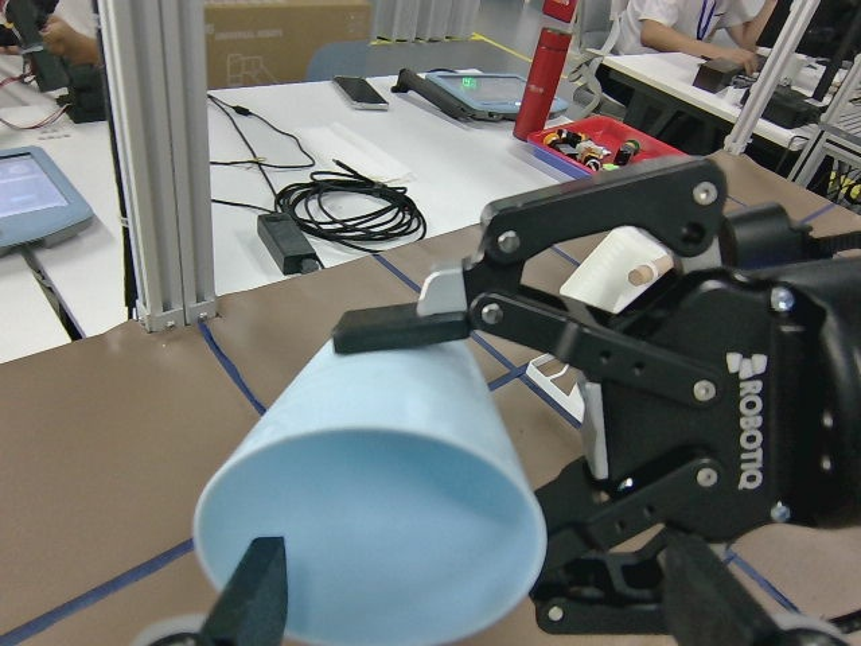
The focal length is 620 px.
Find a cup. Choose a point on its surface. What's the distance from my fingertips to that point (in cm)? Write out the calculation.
Where the fingertips would meet: pixel (482, 549), depth ~ 16.0 cm
Cup: pixel (381, 464), depth ~ 16.9 cm
Forward = object depth - fingertip depth = 16.9 - 16.0 = 0.9 cm
Right of the fingertips ~ -2.7 cm
Down from the fingertips ~ -2.0 cm
Straight-line distance = sqrt(forward**2 + right**2 + down**2) = sqrt(0.9**2 + (-2.7)**2 + (-2.0)**2) = 3.5 cm
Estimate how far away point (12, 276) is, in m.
0.704
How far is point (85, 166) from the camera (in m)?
0.918
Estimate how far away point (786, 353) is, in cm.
16.2
